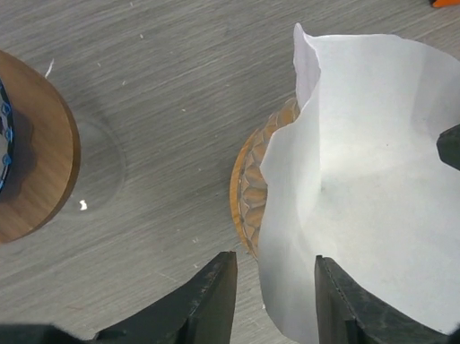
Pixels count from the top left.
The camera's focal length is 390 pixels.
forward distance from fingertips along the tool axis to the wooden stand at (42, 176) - 6 cm
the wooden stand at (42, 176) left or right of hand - left
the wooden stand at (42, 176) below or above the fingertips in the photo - above
